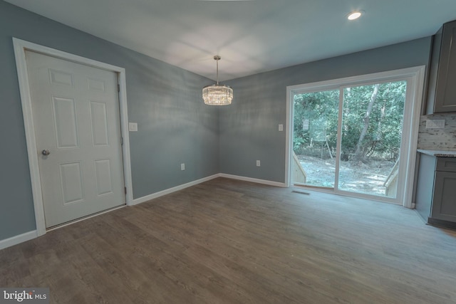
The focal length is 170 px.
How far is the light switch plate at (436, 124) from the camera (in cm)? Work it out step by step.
Opposite edges: (425, 124), (445, 124)
Physical size ≈ 26.6 cm
Size in pixels = 445 − 425 = 20 px
Depth = focal length × physical size ÷ size in pixels = 170 × 26.6 ÷ 20 = 226.1 cm
